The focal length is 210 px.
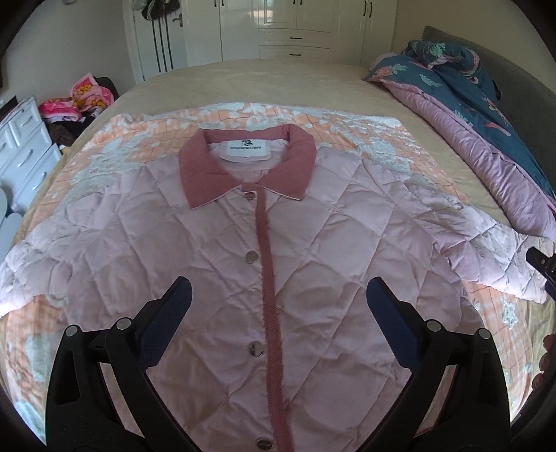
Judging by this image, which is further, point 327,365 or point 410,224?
point 410,224

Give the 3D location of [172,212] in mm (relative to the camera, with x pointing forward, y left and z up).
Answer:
(265, 143, 12)

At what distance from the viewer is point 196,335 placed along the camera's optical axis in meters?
0.172

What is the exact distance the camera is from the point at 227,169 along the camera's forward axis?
32.8 cm

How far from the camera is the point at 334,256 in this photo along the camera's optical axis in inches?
9.12

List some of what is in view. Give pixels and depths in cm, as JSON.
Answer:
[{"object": "pink quilted jacket", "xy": [264, 278], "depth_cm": 21.7}, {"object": "bed", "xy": [278, 80], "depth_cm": 75.6}]

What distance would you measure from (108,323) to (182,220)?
164 mm

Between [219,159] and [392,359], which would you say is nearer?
[392,359]

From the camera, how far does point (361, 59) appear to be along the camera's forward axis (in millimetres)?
1858

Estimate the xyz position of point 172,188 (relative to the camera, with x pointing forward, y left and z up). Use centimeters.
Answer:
(29.0, 15.7, 4.8)

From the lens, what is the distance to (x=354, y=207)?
10.82 inches

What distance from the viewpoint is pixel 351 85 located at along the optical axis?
0.812 meters

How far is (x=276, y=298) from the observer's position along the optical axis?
204 millimetres

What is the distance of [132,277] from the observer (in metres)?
0.201

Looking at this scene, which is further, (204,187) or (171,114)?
(171,114)

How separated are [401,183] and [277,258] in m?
0.242

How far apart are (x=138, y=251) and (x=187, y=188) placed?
0.376ft

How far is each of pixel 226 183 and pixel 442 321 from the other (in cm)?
33.3
